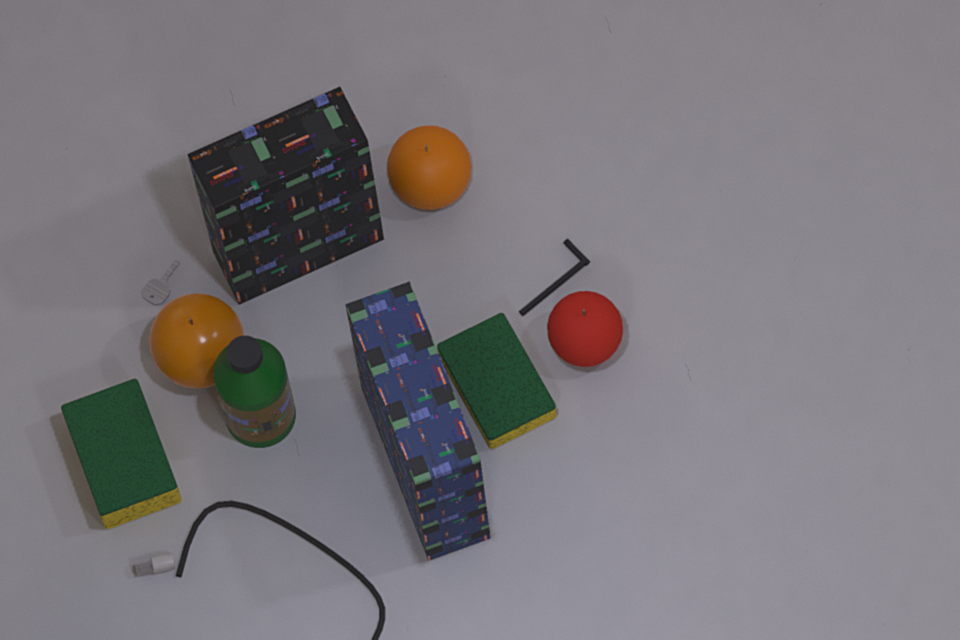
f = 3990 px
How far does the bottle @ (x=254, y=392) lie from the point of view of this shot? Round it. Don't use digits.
three hundred forty-two centimetres

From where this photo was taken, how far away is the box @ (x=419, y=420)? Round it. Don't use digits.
three hundred thirty-two centimetres

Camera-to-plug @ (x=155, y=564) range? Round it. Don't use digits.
three hundred forty-seven centimetres

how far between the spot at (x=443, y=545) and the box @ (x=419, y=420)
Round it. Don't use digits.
seventeen centimetres

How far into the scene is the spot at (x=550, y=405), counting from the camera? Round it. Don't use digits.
three hundred fifty centimetres

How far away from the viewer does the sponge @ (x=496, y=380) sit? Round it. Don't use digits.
three hundred fifty-one centimetres

